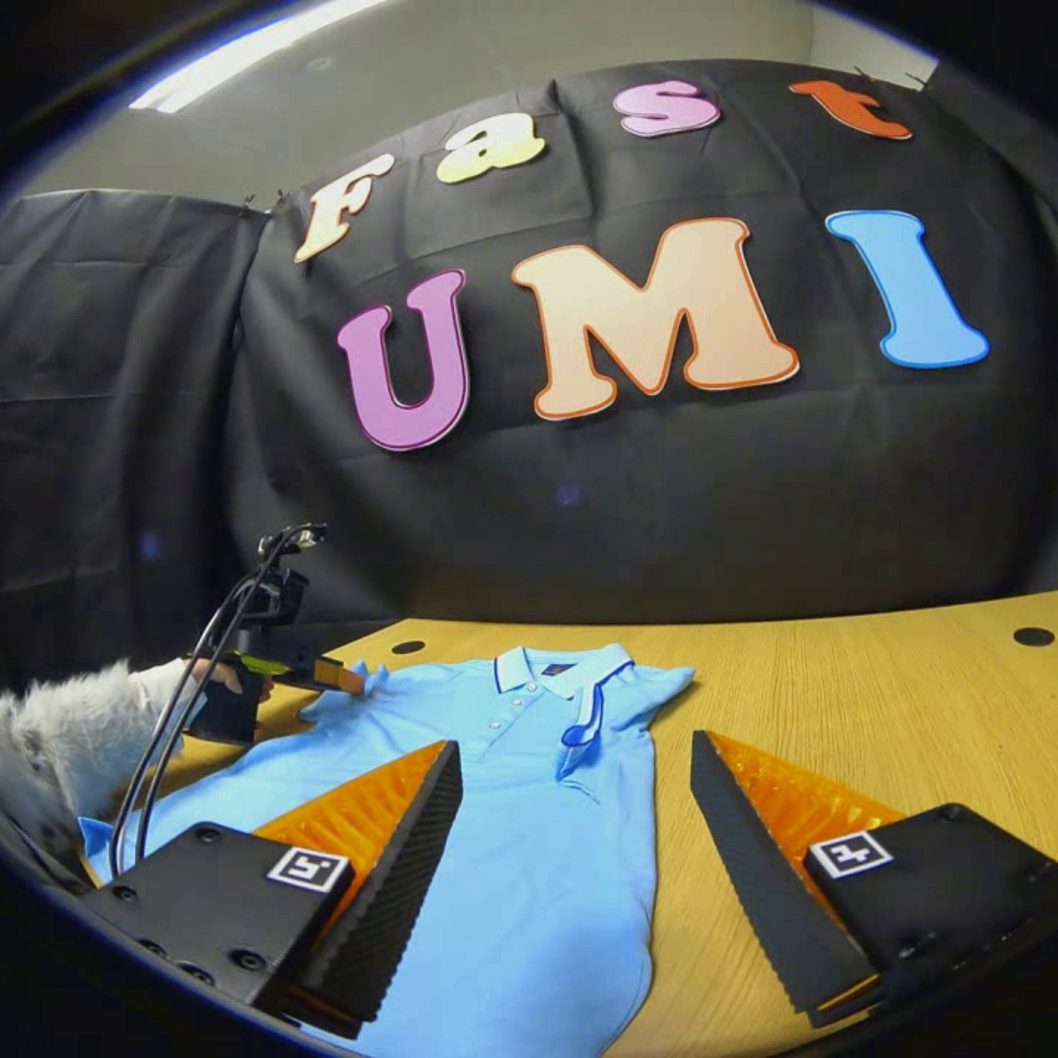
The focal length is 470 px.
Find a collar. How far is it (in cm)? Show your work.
Position in the image: (522, 663)
Endpoints: (495, 674), (617, 670)
Apparent size = √((617 − 495)² + (674 − 670)²) = 122 px
Actual size ≈ 14.5 cm
Depth = focal length × actual size / apparent size = 470 × 14.5 / 122 = 55.9 cm
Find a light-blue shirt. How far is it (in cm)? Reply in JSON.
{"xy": [529, 861], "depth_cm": 23.1}
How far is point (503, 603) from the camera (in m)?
0.750
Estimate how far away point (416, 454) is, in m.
0.727
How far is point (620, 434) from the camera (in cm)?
61.8
